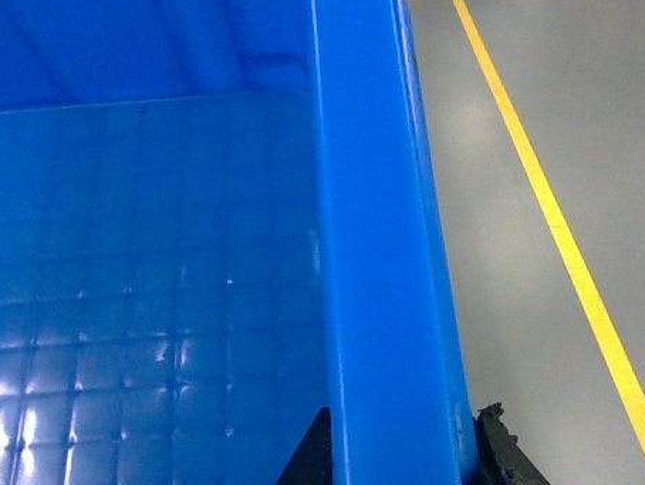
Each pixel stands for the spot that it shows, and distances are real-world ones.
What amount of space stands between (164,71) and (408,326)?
240 millimetres

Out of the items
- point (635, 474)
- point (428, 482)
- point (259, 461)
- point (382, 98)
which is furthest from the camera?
point (635, 474)

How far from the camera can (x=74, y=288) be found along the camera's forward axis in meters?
0.258

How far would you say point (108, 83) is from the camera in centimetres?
28.6

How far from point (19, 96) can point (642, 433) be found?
1289 millimetres

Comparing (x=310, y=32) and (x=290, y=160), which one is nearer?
(x=310, y=32)

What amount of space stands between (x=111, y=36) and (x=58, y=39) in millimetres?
23

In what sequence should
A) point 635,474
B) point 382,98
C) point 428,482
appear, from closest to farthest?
point 428,482 < point 382,98 < point 635,474

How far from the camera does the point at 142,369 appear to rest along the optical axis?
9.39 inches

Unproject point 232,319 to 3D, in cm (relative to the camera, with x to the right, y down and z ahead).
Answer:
(-3.9, 3.3, 24.5)

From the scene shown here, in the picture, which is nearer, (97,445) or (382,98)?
(382,98)

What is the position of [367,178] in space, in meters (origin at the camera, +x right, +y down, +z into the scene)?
(0.007, -0.009, 0.084)

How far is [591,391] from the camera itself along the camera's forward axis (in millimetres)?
1217

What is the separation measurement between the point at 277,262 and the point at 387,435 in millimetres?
189

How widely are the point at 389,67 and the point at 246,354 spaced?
0.169 m

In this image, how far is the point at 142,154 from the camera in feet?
0.932

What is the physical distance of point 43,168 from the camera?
0.285 meters

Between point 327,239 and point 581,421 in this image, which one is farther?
point 581,421

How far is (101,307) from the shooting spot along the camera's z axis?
0.829 feet

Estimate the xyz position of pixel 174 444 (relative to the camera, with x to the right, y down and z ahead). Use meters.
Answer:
(-0.059, 0.080, 0.223)

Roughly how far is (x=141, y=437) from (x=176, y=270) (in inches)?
2.88

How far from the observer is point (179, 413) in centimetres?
22.9

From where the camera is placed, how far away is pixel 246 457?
21.7cm
